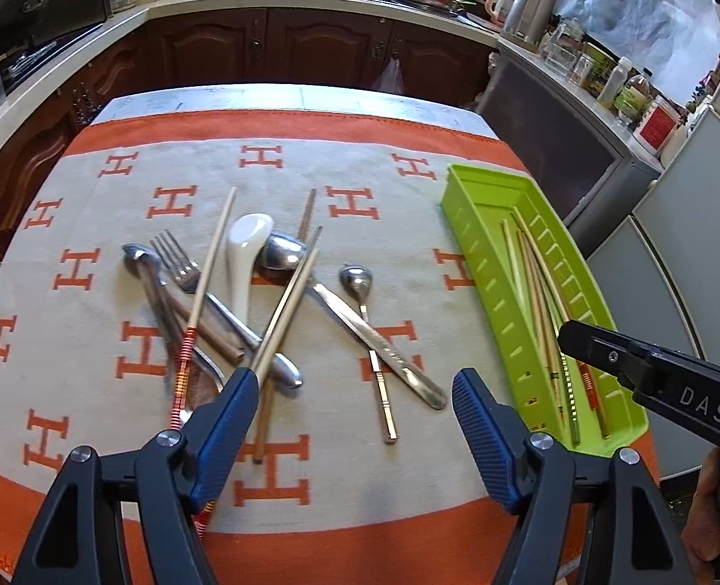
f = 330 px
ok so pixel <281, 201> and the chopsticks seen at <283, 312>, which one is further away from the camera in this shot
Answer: Pixel <281, 201>.
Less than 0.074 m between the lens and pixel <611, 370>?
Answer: Nope.
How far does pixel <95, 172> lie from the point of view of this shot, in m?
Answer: 0.27 m.
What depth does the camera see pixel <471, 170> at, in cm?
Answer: 31 cm.
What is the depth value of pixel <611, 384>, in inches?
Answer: 9 in.
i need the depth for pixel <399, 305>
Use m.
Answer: 0.26 m.
